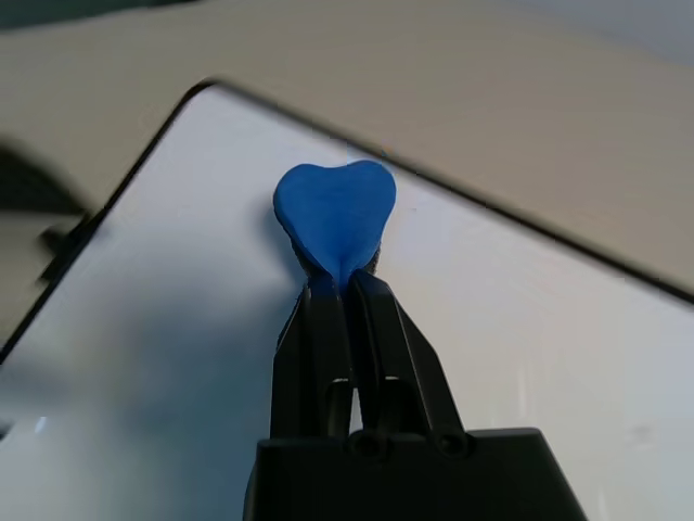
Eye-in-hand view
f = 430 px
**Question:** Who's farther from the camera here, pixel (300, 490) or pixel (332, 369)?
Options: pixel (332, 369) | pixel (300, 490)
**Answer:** pixel (332, 369)

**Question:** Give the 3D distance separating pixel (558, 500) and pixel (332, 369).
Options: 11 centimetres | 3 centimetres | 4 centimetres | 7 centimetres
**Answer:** 4 centimetres

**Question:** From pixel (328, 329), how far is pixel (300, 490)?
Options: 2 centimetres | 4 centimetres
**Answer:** 4 centimetres

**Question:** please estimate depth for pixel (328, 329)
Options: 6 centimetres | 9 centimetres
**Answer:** 9 centimetres

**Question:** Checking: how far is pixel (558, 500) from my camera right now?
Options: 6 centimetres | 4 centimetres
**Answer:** 6 centimetres

